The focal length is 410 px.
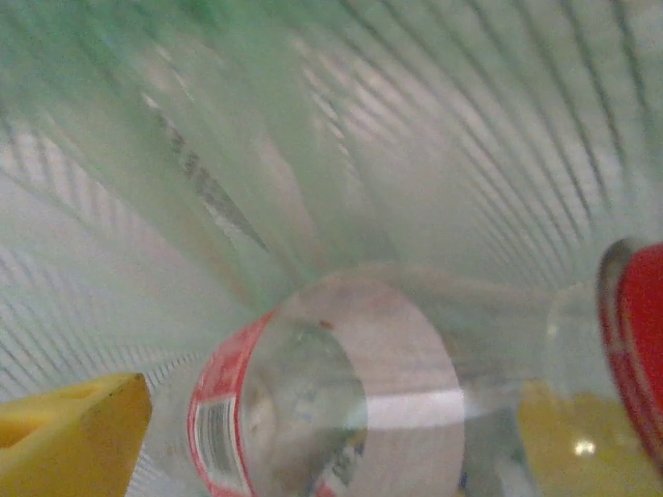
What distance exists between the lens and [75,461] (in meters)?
0.07

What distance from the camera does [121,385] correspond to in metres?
0.09

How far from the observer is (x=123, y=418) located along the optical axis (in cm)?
8.5
